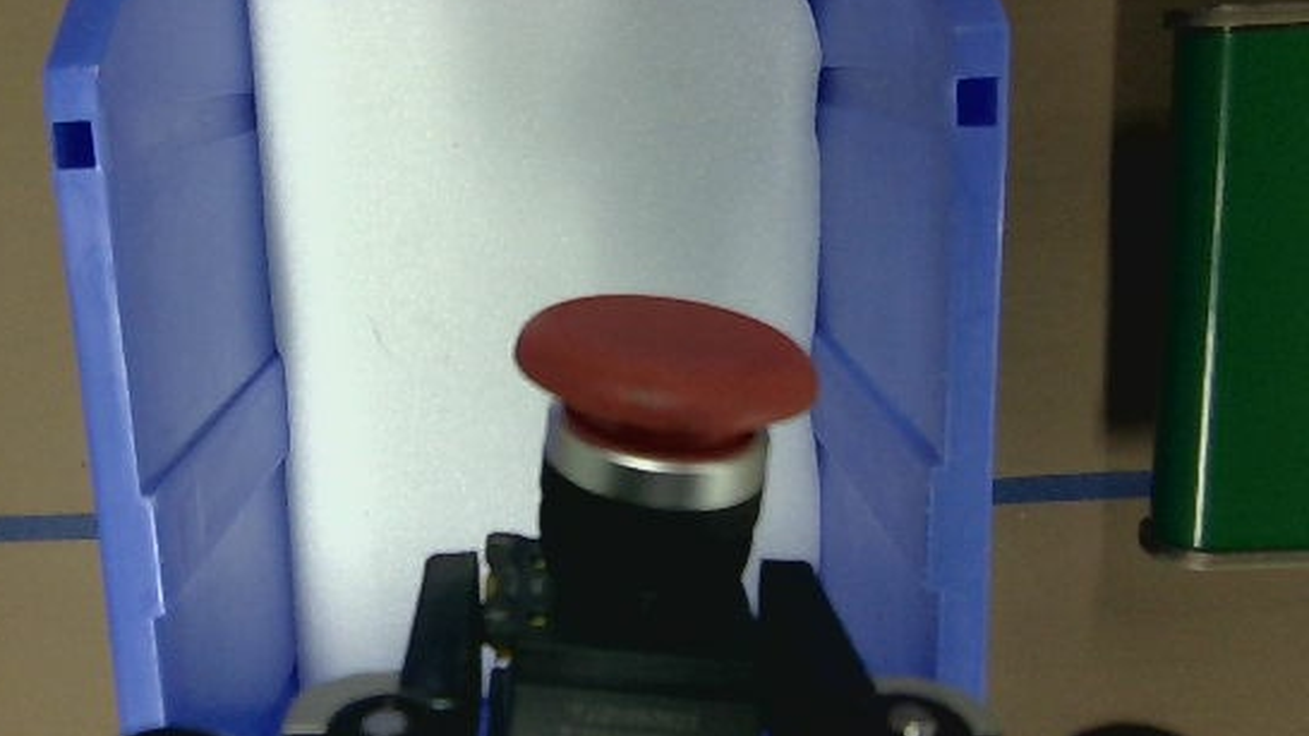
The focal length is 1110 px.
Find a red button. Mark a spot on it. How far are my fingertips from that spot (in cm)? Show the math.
Where the fingertips would meet: pixel (634, 621), depth ≈ 16.0 cm
Red button: pixel (655, 375), depth ≈ 12.5 cm
Ahead = object depth - fingertip depth = 12.5 - 16.0 = -3.5 cm
Right of the fingertips ≈ 0.0 cm
Down from the fingertips ≈ -4.0 cm
Total distance = √(ahead² + right² + down²) = √((-3.5)² + 0.0² + (-4.0)²) = 5.3 cm
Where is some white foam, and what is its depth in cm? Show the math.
Location: (528, 109)
Edges: (277, 299), (815, 265)
Size in the image = √((815 - 277)² + (299 - 265)²) = 539 px
Physical size ≈ 16.9 cm
Depth = focal length × physical size / size in the image = 1110 × 16.9 / 539 = 34.8 cm
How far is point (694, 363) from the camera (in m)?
0.128
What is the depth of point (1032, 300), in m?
0.380
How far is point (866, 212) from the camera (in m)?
0.294
